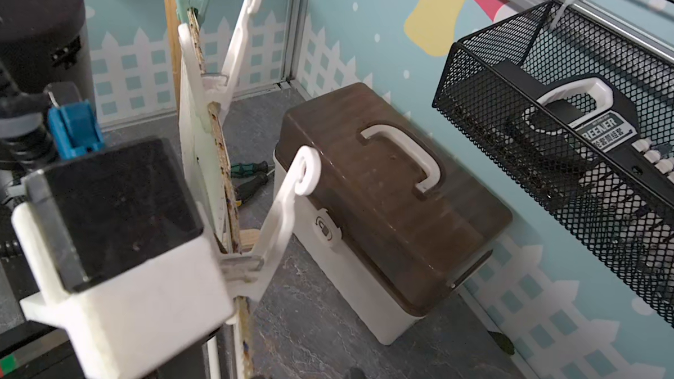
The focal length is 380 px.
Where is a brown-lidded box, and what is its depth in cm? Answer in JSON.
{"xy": [418, 235], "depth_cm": 45.6}
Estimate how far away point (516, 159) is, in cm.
36.7
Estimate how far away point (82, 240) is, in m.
0.080
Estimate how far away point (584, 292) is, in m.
0.525
